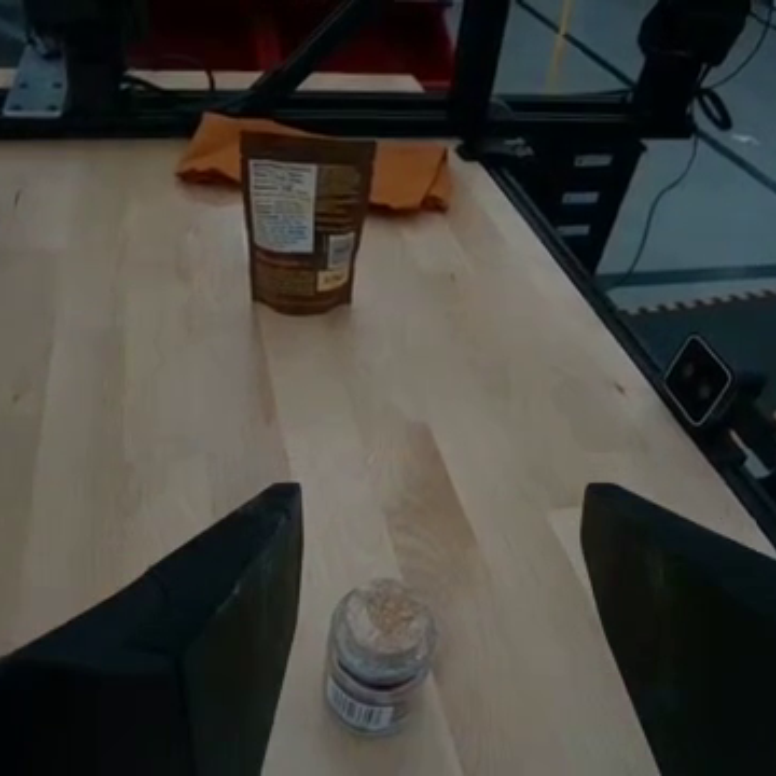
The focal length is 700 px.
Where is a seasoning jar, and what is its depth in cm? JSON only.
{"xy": [384, 634], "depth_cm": 25.3}
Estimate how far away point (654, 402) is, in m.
0.456
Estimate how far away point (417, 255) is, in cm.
55.6
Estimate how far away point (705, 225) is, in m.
2.350
